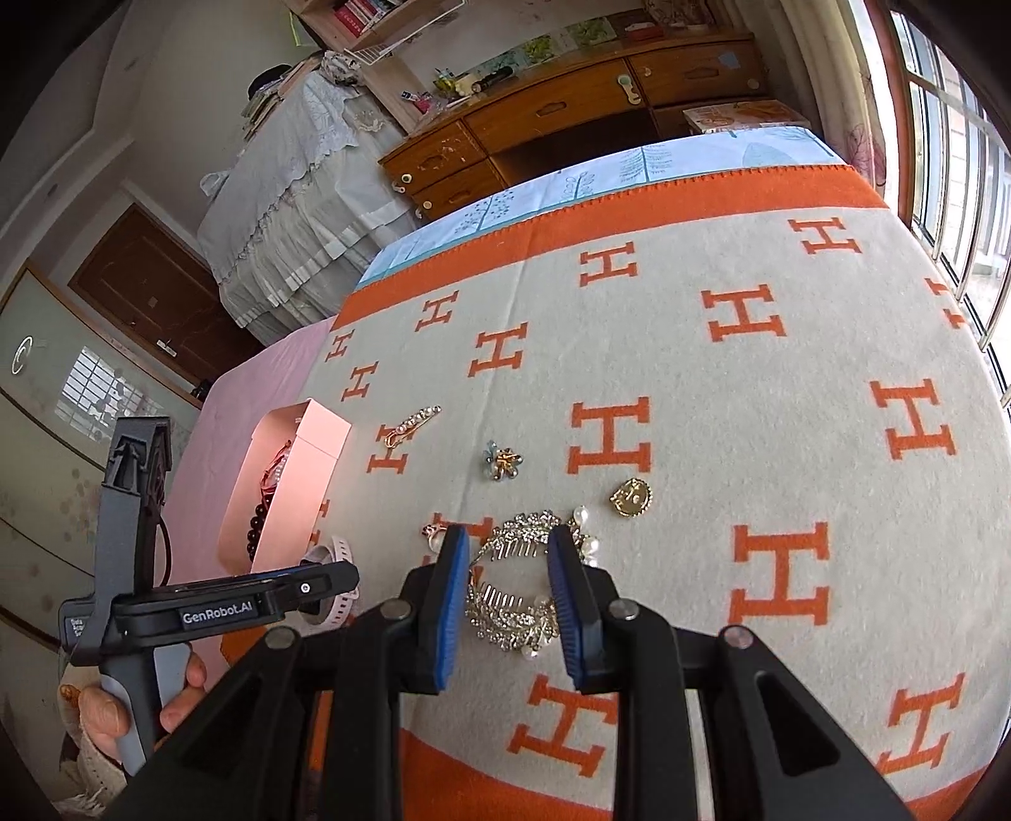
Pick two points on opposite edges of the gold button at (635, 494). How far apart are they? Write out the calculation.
Real size ≈ 2.1 cm
Endpoints: (616, 513), (647, 483)
Apparent size = √((647 − 616)² + (513 − 483)²) = 43 px
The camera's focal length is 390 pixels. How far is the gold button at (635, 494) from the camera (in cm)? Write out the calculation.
Depth = focal length × real size / apparent size = 390 × 2.1 / 43 = 19.0 cm
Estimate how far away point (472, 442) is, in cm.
25.3
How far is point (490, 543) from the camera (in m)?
0.210
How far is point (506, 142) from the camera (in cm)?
88.1
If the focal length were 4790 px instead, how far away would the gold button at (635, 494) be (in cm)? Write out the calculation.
Depth = focal length × real size / apparent size = 4790 × 2.1 / 43 = 233.9 cm
